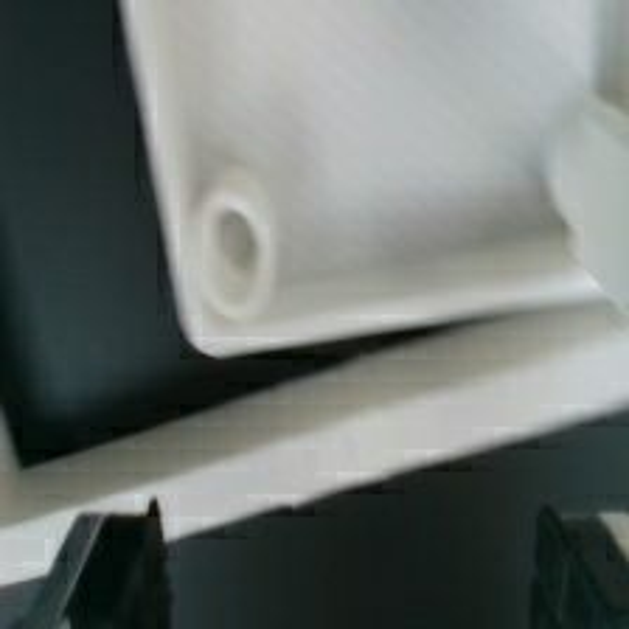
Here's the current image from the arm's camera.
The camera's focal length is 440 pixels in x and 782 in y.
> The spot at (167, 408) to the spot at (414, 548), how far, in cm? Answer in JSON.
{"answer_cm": 15.1}
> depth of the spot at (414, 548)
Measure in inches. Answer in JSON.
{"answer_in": 10.5}
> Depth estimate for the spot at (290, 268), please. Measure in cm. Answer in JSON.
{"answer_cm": 22.0}
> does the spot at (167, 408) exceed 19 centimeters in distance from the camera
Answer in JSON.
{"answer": true}
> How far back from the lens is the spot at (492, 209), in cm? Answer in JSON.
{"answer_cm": 21.6}
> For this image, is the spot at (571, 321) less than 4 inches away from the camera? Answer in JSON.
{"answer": false}
